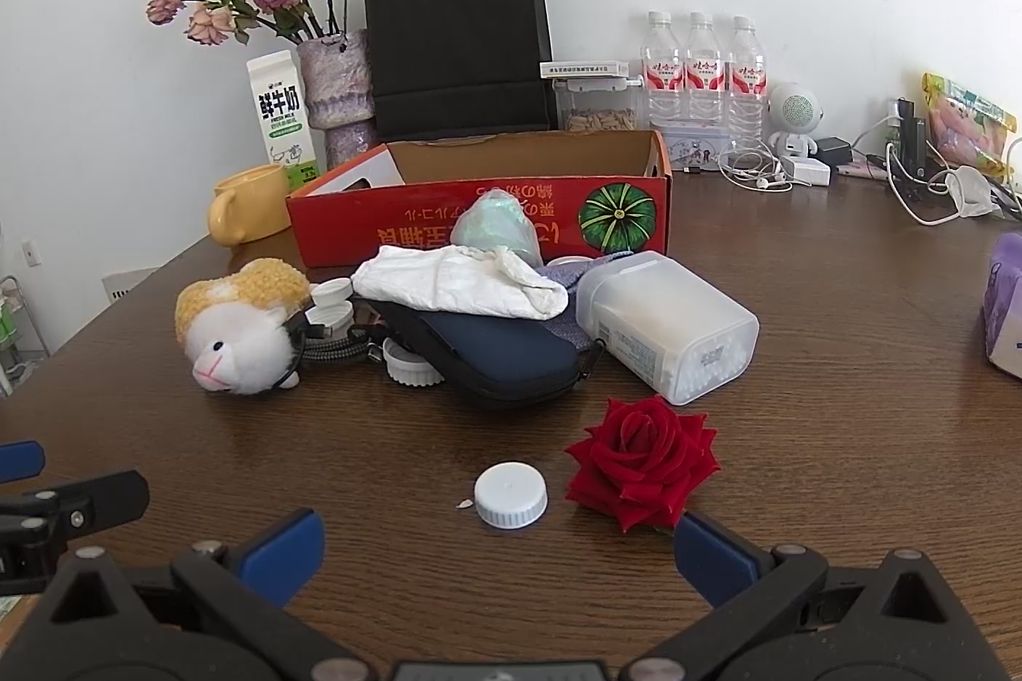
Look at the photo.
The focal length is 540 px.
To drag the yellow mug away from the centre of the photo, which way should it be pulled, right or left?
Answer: left
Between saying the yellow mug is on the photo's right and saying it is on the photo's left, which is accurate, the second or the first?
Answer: the second
